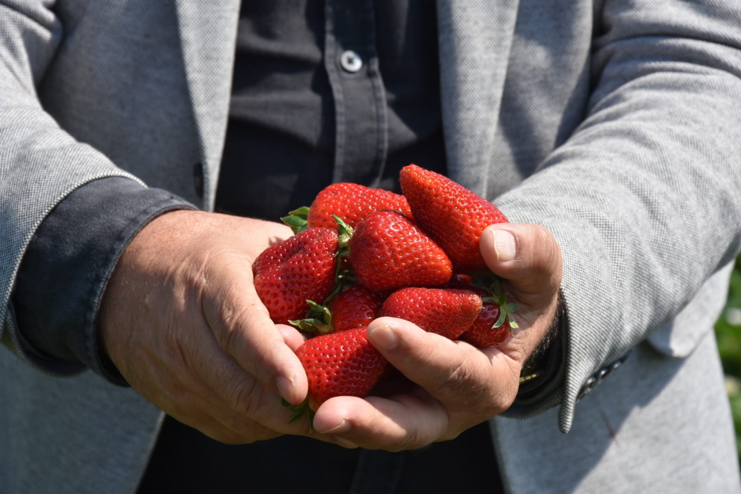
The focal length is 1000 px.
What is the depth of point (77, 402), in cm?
54.8
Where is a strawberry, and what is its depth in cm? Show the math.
Location: (345, 206)
Edges: (283, 218), (403, 197)
Apparent size = sqrt((403 - 283)^2 + (218 - 197)^2) = 122 px
Physical size ≈ 5.5 cm
Depth = focal length * physical size / apparent size = 1000 * 5.5 / 122 = 45.1 cm
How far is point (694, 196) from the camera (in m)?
0.48
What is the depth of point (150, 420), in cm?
53.4
